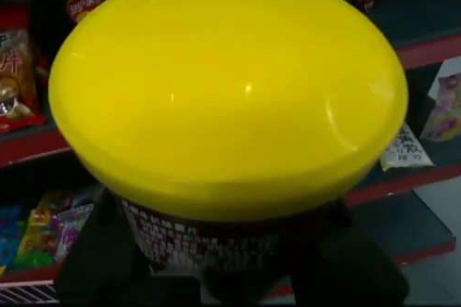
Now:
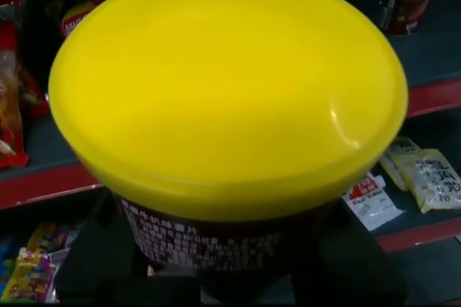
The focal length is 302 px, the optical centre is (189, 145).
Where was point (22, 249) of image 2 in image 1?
[33, 211]
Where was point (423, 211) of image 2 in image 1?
[384, 169]
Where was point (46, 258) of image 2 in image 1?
[55, 218]
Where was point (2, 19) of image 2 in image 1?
[14, 1]
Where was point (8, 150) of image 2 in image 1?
[28, 112]
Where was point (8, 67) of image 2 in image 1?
[23, 43]
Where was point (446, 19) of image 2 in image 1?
[399, 0]
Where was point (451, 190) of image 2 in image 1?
[408, 151]
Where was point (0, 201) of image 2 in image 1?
[24, 153]
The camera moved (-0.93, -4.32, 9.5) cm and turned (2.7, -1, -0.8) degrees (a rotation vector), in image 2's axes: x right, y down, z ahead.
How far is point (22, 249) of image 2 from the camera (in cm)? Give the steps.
Same point in image 1: (33, 211)
Lens distortion: small
Corrected for the turn = (33, 211) rotated by (-2.7, 1, 0.8) degrees = (37, 223)
Disparity in y = 223 - 249 = -26 px
Pixels from centre = 223 - 145 = 78 px
Depth = (focal length · move down - pixels from centre · move ahead) / disparity = (302 · (-4.32) - 78 · 9.5) / (-26) = (-1304.64 - 741) / (-26) = -2045.64 / (-26) = 78.7 cm
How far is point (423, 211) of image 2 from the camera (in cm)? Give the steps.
Same point in image 1: (384, 169)
Lens distortion: small
Corrected for the turn = (384, 169) rotated by (-2.7, 1, 0.8) degrees = (392, 187)
Disparity in x = 392 - 423 = -31 px
Pixels from centre = 392 - 189 = 203 px
Depth = (focal length · move right - pixels from centre · move ahead) / disparity = (302 · (-0.93) - 203 · 9.5) / (-31) = (-280.86 - 1928.5) / (-31) = -2209.36 / (-31) = 71.3 cm
